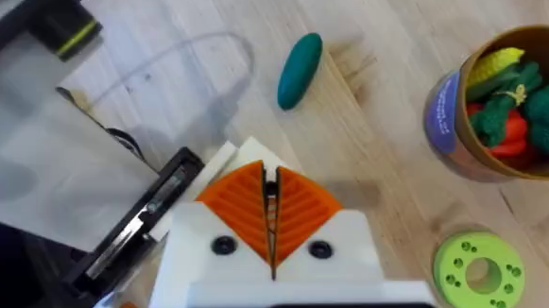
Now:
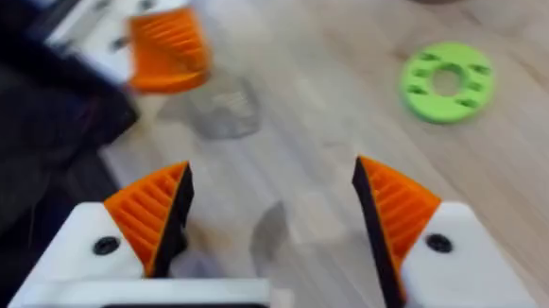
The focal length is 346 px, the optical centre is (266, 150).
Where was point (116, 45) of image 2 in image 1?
hidden
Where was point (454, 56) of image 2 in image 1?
[491, 250]
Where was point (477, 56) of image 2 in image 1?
[511, 254]
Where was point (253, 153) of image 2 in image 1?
hidden
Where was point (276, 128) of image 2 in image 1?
hidden
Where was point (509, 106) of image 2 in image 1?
[528, 303]
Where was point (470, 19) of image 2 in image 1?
[505, 204]
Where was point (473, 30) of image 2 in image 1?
[507, 218]
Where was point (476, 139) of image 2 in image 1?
out of view
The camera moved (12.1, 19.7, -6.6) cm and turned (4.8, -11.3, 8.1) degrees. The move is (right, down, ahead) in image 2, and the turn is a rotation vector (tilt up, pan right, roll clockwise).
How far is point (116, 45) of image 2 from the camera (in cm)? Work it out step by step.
Same point in image 1: hidden, so can't triangulate
Depth ≈ 27.9 cm
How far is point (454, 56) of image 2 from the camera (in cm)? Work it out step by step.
Same point in image 1: (491, 250)
Lens distortion: small
Corrected for the turn = (491, 250) rotated by (-4.8, 11.3, -8.1) degrees = (630, 258)
Shift in y = 258 - 56 = 202 px
Pixels from centre = 258 - 150 = 108 px
Depth = (focal length · move down - pixels from centre · move ahead) / shift = (346 · 19.7 - 108 · (-6.6)) / 202 = (6816.2 - (-712.8)) / 202 = 7529 / 202 = 37.3 cm
